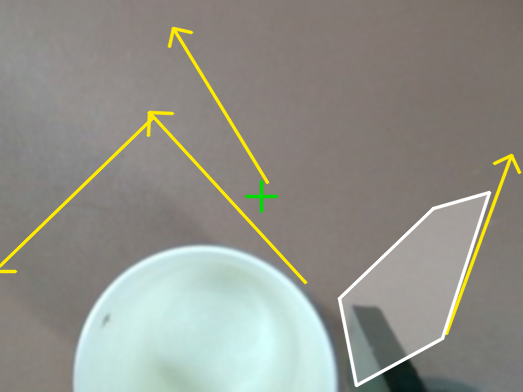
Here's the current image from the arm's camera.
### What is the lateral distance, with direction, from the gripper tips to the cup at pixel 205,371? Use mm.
10 mm right

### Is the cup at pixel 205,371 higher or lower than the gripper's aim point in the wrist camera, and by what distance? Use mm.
56 mm down

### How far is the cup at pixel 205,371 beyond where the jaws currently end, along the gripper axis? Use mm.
about 88 mm

